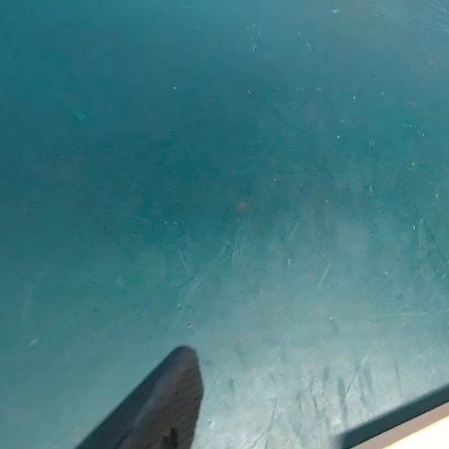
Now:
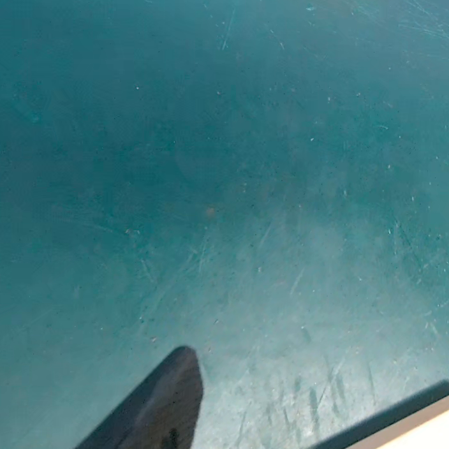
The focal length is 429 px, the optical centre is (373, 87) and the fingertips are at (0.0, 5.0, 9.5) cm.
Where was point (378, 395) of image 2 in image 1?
[404, 387]
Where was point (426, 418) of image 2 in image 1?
out of view
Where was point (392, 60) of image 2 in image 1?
[415, 60]
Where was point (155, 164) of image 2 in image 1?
[191, 160]
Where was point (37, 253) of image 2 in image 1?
[84, 242]
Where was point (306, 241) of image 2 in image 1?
[333, 235]
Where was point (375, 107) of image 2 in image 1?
[399, 106]
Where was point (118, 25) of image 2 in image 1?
[156, 29]
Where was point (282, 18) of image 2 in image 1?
[309, 20]
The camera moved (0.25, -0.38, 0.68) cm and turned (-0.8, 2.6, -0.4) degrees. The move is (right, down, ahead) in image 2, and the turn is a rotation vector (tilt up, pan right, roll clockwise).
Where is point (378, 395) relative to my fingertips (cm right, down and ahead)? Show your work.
In image 1: (404, 387)
Lens distortion: small
With the camera's turn undone = (404, 387) rotated by (0.8, -2.6, 0.4) degrees = (382, 378)
Shift in y = 378 - 395 = -17 px
Pixels from centre = 378 - 87 = 291 px
Depth = (focal length * move down - pixels from centre * move ahead) / shift = (429 * (-0.38) - 291 * 0.68) / (-17) = (-163.02 - 197.88) / (-17) = -360.9 / (-17) = 21.2 cm
Right of the camera ~ 0.2 cm
Down from the camera ~ 14.3 cm
Offset = (right, down, depth) - fingertips = (0.2, 14.3, 21.2) - (0.0, 5.0, 9.5) = (0.2, 9.3, 11.7) cm
Between the fingers? no
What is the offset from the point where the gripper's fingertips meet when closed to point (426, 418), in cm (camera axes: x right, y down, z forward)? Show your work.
In image 1: out of view, so can't triangulate
Estimated depth ~ 22.0 cm
Right of the camera ~ 2.7 cm
Down from the camera ~ 15.9 cm
Offset = (right, down, depth) - fingertips = (2.7, 15.9, 22.0) - (0.0, 5.0, 9.5) = (2.7, 10.9, 12.5) cm
Between the fingers? no
